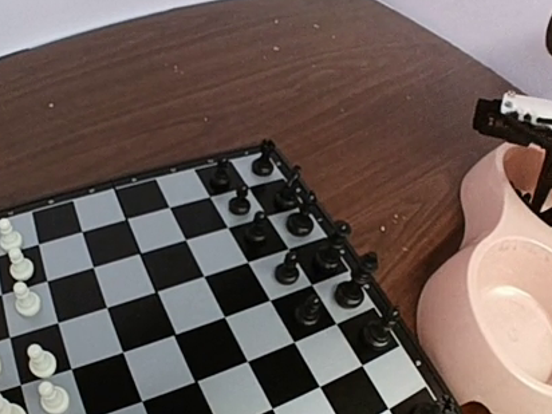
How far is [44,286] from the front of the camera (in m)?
0.253

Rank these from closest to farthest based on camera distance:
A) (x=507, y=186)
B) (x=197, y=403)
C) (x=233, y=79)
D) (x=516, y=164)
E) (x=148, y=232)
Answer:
(x=197, y=403) < (x=148, y=232) < (x=507, y=186) < (x=516, y=164) < (x=233, y=79)

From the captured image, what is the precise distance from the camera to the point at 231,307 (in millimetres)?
270

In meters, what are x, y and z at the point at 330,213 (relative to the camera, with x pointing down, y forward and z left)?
(0.005, 0.364, -0.044)

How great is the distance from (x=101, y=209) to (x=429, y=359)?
24.6cm

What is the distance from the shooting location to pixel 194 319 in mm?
259

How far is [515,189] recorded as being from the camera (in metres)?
0.391

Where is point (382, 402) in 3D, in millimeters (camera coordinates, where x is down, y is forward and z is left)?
(114, 245, -65)

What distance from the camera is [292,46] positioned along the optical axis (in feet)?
1.829

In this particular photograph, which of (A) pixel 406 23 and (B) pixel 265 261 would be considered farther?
(A) pixel 406 23

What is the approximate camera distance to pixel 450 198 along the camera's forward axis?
16.08 inches

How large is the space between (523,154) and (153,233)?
0.367 metres

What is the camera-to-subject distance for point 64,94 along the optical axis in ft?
1.356

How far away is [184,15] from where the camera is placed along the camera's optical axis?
0.574m

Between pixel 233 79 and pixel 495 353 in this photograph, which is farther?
pixel 233 79

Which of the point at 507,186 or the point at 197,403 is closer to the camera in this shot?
the point at 197,403

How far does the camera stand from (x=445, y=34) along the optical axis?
2.452 feet

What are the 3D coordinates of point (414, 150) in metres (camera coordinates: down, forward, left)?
(-0.059, 0.450, -0.143)

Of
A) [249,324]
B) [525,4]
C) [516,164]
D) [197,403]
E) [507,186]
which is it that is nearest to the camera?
[197,403]

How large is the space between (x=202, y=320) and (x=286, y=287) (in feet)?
0.194

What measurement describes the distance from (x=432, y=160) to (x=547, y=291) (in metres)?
0.179

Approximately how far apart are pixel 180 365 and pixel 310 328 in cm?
8.2

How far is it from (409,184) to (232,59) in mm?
248
